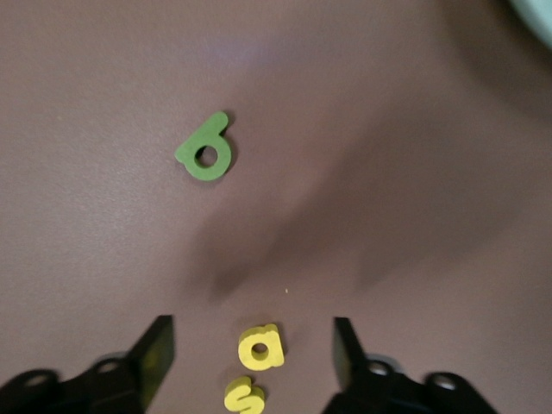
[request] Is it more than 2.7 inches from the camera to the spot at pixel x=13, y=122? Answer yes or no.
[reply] yes
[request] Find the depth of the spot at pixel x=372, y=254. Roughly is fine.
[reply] 7 inches
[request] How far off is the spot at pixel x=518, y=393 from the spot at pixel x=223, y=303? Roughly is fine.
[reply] 8 inches
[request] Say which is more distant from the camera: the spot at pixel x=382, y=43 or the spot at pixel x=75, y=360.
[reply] the spot at pixel x=75, y=360
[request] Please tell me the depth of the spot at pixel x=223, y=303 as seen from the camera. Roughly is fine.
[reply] 8 inches
